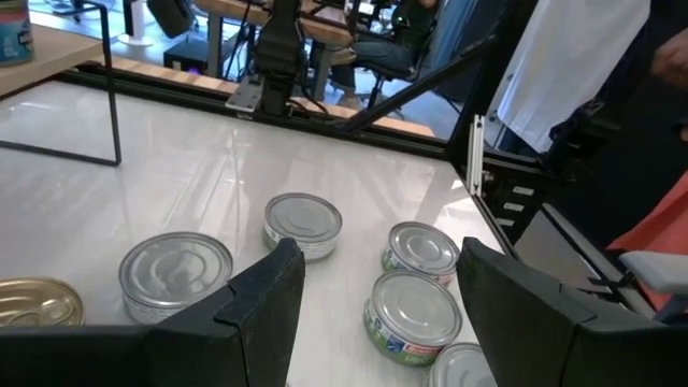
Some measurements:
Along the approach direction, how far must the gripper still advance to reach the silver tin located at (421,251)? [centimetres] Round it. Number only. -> 25
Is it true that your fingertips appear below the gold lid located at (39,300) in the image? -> No
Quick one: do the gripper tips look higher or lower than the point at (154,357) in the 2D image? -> Higher
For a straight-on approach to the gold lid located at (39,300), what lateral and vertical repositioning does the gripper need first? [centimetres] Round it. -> 21 to the left, 9 down
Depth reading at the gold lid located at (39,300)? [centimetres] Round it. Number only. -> 23
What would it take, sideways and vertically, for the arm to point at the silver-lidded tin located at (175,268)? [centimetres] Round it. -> 15 to the left, 10 down
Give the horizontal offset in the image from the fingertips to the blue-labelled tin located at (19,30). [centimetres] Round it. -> 26 to the left
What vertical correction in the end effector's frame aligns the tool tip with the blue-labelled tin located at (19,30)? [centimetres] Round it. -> 8 up
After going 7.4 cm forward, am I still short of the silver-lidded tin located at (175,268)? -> Yes
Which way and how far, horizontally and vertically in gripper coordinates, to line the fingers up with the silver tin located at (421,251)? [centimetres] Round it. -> 7 to the right, 13 down
